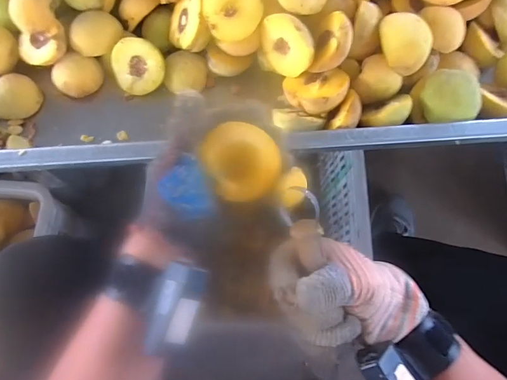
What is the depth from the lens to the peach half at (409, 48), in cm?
41.3
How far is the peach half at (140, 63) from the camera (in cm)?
48.7
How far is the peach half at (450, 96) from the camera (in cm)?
43.0
